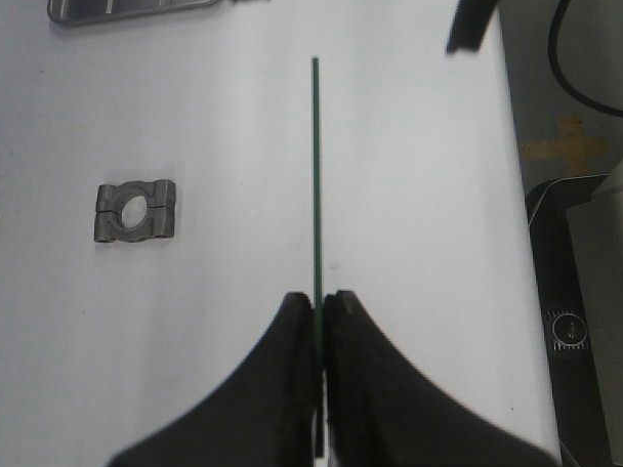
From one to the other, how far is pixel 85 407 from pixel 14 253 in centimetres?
12.1

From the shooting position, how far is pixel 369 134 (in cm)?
31.8

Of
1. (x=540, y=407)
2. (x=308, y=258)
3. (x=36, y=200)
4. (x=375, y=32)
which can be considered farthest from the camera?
(x=36, y=200)

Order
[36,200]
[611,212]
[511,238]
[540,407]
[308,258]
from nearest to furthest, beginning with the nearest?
[540,407] → [511,238] → [308,258] → [36,200] → [611,212]

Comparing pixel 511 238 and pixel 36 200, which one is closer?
pixel 511 238

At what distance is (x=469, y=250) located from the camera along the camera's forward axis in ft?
0.947

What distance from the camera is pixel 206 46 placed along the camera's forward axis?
36.2 cm

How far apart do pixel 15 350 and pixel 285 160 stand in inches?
8.56

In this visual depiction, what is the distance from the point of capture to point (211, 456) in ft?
0.188

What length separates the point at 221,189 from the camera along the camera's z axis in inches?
13.10

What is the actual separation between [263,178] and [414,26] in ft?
0.466

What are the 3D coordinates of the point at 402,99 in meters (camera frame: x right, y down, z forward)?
(0.058, -0.086, 0.318)

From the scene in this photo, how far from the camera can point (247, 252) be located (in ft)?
1.047

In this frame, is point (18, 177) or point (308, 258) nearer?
point (308, 258)

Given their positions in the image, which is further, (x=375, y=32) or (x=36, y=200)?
(x=36, y=200)

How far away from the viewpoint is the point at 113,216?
0.335m

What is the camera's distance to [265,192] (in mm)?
326

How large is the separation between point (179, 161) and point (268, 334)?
26.5 centimetres

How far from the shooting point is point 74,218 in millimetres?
353

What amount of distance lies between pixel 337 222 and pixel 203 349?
0.113 m

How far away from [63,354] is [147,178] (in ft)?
0.412

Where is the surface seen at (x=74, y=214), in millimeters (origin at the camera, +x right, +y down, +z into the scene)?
(-165, -13, 353)

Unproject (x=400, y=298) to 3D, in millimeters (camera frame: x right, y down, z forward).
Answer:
(51, 38, 292)
